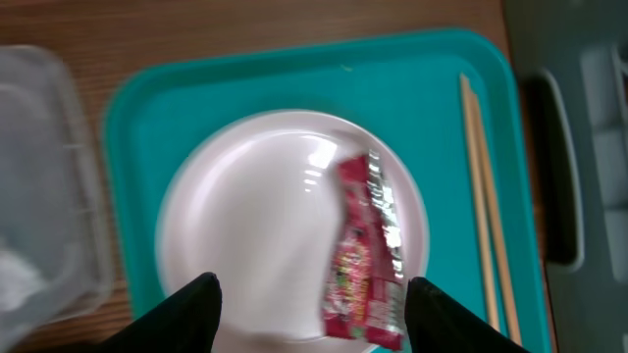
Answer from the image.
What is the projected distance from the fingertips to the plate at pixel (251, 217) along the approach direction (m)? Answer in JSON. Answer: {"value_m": 0.129}
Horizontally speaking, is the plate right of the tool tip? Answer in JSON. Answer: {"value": false}
